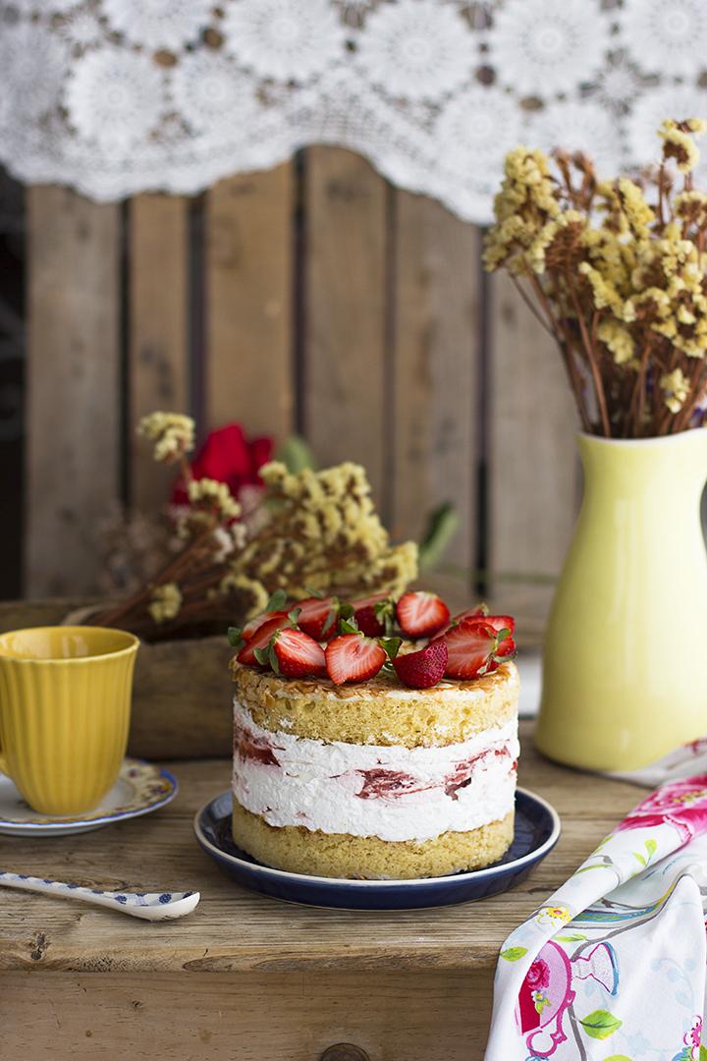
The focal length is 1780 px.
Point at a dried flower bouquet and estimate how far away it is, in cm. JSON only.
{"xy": [261, 543], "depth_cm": 117.9}
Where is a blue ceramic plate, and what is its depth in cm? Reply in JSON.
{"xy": [385, 893], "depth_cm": 90.7}
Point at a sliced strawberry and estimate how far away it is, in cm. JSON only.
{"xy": [475, 648], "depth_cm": 95.3}
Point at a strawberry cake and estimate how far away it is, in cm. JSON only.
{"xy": [375, 737], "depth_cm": 92.2}
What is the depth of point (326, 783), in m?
0.927
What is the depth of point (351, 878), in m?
0.927
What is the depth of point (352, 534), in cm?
114.8
